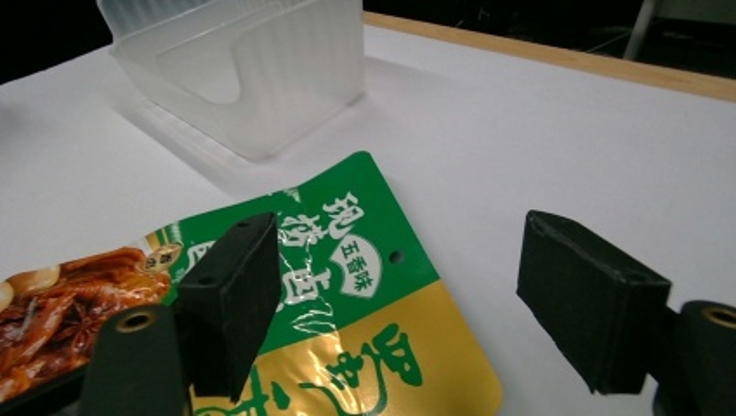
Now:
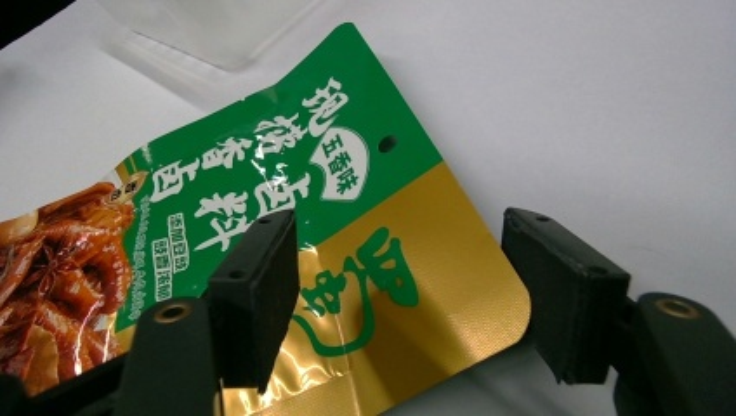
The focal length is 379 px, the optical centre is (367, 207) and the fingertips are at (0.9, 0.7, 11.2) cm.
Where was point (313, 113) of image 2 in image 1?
[332, 218]
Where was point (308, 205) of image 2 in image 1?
[329, 296]
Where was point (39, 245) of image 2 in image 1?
[69, 301]
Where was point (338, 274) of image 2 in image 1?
[356, 355]
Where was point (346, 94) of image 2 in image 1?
[362, 208]
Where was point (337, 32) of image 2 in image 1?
[355, 156]
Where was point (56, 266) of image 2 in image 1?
[89, 324]
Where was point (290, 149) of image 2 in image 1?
[313, 246]
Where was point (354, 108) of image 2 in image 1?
[369, 222]
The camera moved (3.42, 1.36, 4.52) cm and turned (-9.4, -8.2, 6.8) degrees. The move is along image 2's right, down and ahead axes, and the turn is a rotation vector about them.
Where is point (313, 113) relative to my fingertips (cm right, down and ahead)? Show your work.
Match in image 1: (332, 218)
Lens distortion: small
With the camera's turn undone = (332, 218) rotated by (9.4, 8.2, -6.8) degrees = (384, 156)
Parallax in x = 384 - 313 = 71 px
Pixels from centre = 384 - 367 = 17 px
Depth = (focal length * move right - pixels from centre * move ahead) / parallax = (379 * 3.42 - 17 * 4.52) / 71 = (1296.18 - 76.84) / 71 = 1219.34 / 71 = 17.2 cm
Right of the camera = (x - centre x) * depth / focal length = (313 - 367) * 17.2 / 379 = -2.5 cm
Down from the camera = (y - centre y) * depth / focal length = (113 - 207) * 17.2 / 379 = -4.3 cm
Offset = (right, down, depth) - fingertips = (-2.5, -4.3, 17.2) - (0.9, 0.7, 11.2) = (-3.4, -5.0, 6.0) cm
Between the fingers? no
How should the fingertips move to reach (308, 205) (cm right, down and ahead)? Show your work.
Match in image 1: (329, 296)
Lens distortion: small
With the camera's turn undone = (329, 296) rotated by (9.4, 8.2, -6.8) degrees = (391, 233)
Parallax in x = 391 - 308 = 83 px
Pixels from centre = 391 - 367 = 24 px
Depth = (focal length * move right - pixels from centre * move ahead) / parallax = (379 * 3.42 - 24 * 4.52) / 83 = (1296.18 - 108.48) / 83 = 1187.7 / 83 = 14.3 cm
Right of the camera = (x - centre x) * depth / focal length = (308 - 367) * 14.3 / 379 = -2.2 cm
Down from the camera = (y - centre y) * depth / focal length = (205 - 207) * 14.3 / 379 = -0.1 cm
Offset = (right, down, depth) - fingertips = (-2.2, -0.1, 14.3) - (0.9, 0.7, 11.2) = (-3.1, -0.8, 3.1) cm
Between the fingers? no
